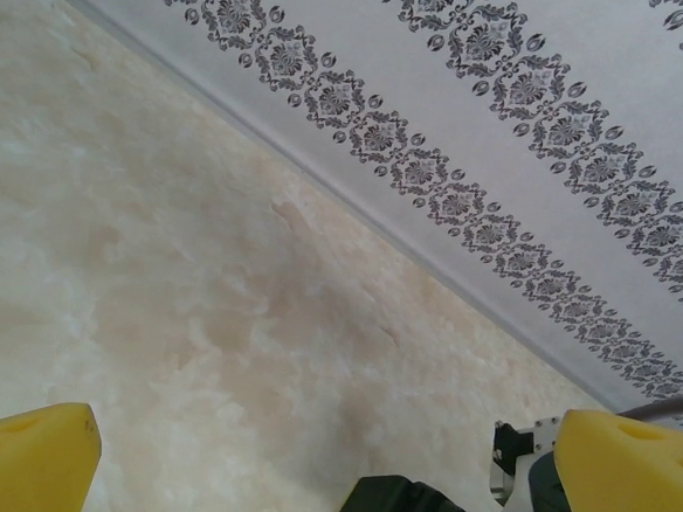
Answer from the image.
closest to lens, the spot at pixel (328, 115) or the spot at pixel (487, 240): the spot at pixel (328, 115)
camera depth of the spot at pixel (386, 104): 17.8 in
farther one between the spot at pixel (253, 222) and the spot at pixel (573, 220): the spot at pixel (573, 220)
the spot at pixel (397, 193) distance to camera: 20.7 in
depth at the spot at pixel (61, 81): 13.8 in
